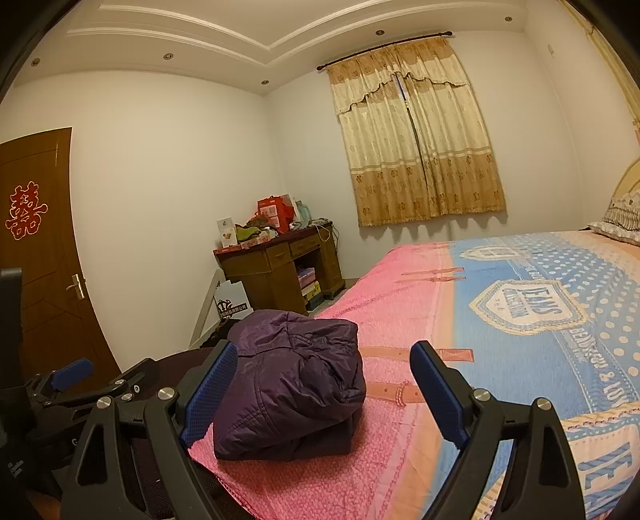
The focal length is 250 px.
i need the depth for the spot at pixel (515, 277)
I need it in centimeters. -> I'd estimate 65.9 centimeters.
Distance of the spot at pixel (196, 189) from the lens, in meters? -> Roughly 1.679 meters.
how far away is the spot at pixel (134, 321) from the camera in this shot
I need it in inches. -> The depth is 48.7 inches.
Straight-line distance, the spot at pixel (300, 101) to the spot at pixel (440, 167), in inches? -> Straight line: 64.0 inches.
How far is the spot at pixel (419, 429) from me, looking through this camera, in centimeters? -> Close to 28.4 centimeters.
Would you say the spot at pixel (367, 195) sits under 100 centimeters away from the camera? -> No
